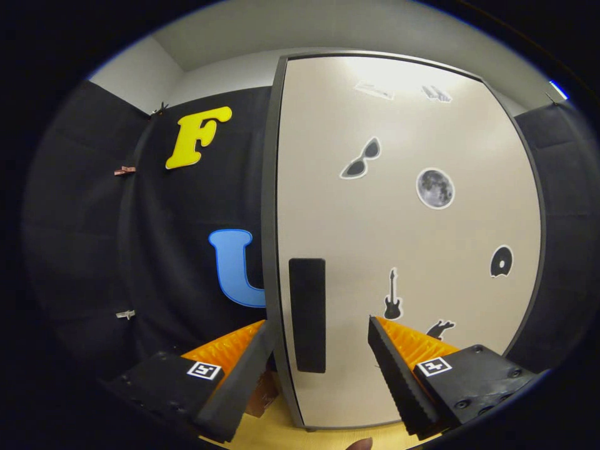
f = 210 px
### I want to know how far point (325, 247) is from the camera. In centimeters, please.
18.8 cm or so.

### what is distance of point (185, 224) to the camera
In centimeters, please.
54.1 cm.

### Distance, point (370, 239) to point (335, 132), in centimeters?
13.5 cm

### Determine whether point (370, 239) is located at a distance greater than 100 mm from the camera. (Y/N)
Y

